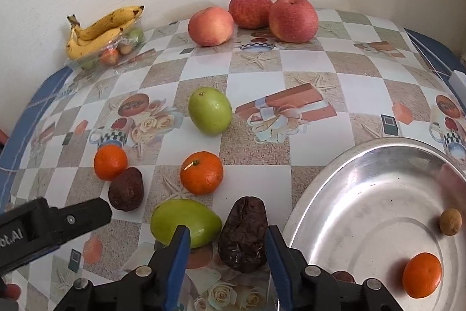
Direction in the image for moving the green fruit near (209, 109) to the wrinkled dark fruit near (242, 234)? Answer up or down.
Down.

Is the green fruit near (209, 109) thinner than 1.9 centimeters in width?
No.

